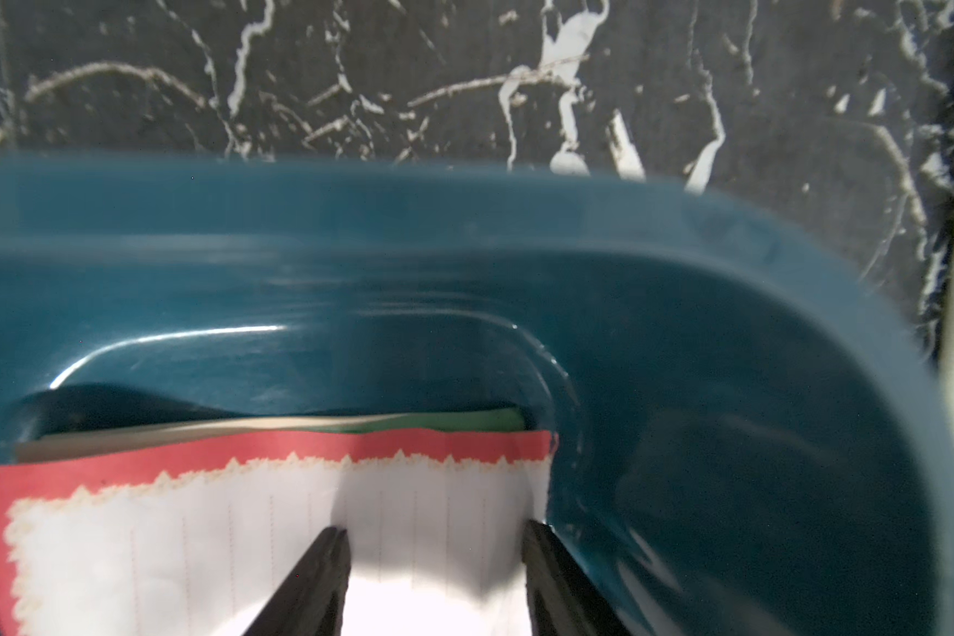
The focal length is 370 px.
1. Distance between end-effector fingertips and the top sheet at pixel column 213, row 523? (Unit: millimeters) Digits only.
53
